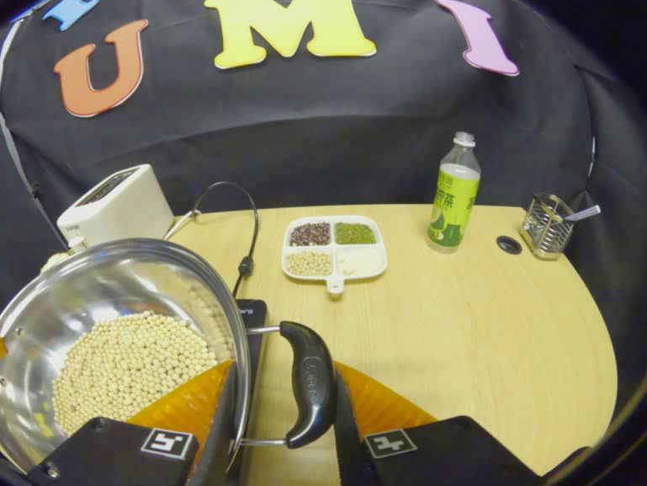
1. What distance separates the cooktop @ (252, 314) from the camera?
27.3 cm
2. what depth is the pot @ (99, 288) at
19.1 cm
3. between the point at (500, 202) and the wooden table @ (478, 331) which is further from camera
the point at (500, 202)
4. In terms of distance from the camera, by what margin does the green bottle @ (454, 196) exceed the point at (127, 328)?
17.2 cm
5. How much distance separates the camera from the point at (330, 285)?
35.7 cm
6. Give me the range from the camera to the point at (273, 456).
17.8 cm
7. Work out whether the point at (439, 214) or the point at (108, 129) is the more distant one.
the point at (108, 129)
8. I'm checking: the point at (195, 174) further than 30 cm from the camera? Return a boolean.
true
